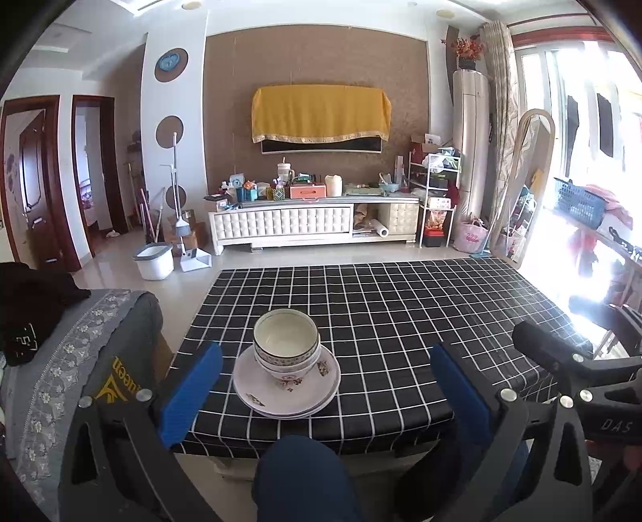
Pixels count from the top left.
Input: Depth of point (193, 200) from the viewer (m)? Leave out the unit.
Output: 1.99
Input: In this image, is point (235, 115) over 0.7 meters away from the camera? Return a boolean.
Output: true
Input: How far does point (423, 288) lie from the point of view of this shot (m)? Leave out the unit.
Output: 0.68
Input: Length of the straight line joining point (175, 243) and point (305, 200) (m)? Leave out the unit.
Output: 1.12
Input: Answer this for the image: point (175, 243) closer to the camera than point (491, 368)? Return a boolean.
Output: false
Input: Point (491, 368) from point (193, 200), distance (m)? Leave out the unit.
Output: 2.39
Input: Can you tell how far point (322, 122) is from the camera (m)? Leave out the unit.
Output: 1.76
